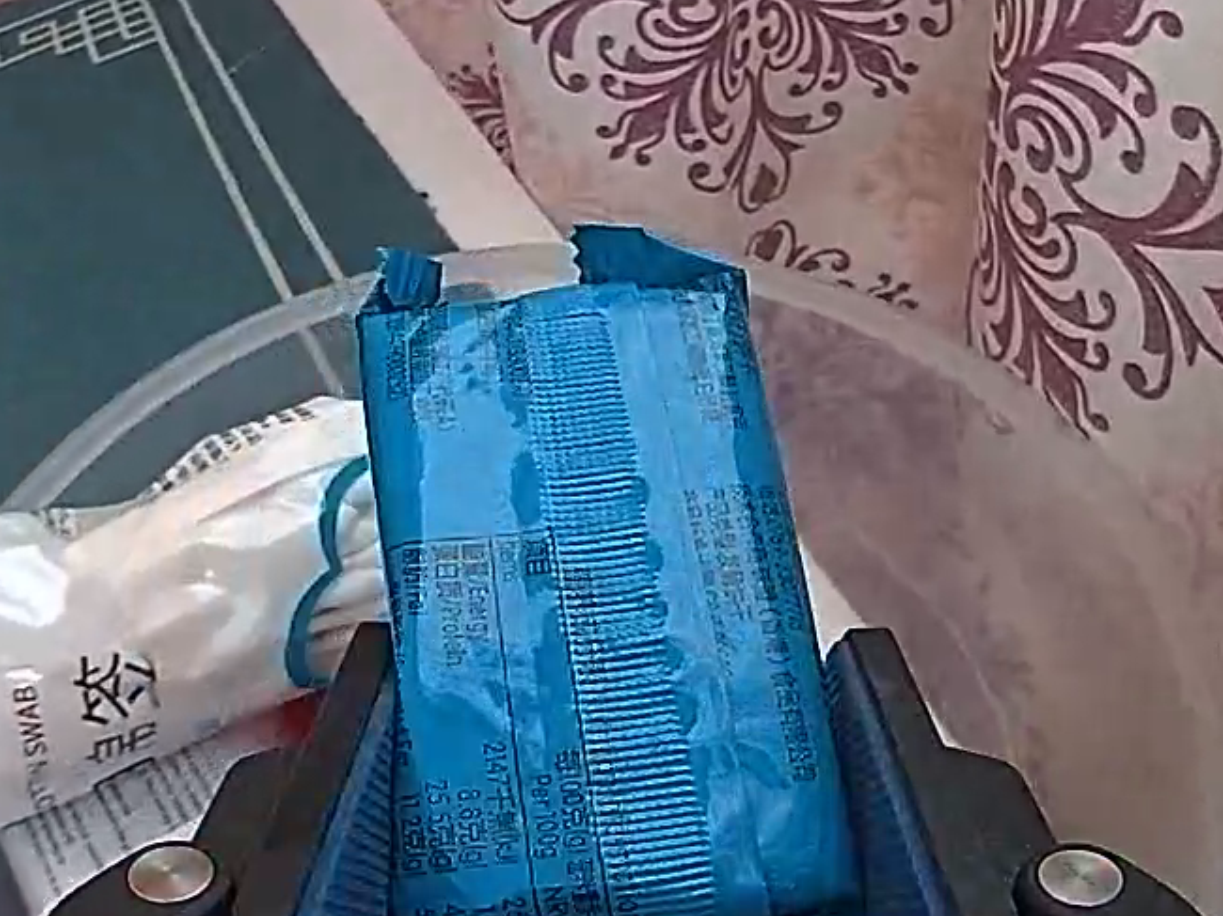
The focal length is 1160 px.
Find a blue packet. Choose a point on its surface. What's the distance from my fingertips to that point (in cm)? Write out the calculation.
Where the fingertips would meet: at (627, 670), depth ≈ 12.9 cm
Blue packet: at (619, 804), depth ≈ 10.1 cm
Forward = object depth − fingertip depth = 10.1 − 12.9 = -2.8 cm
Right of the fingertips ≈ -0.1 cm
Down from the fingertips ≈ 0.5 cm
Distance = √(forward² + right² + down²) = √((-2.8)² + (-0.1)² + 0.5²) = 2.8 cm
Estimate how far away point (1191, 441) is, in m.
0.178
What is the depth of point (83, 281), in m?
0.310
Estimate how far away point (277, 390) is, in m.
0.238
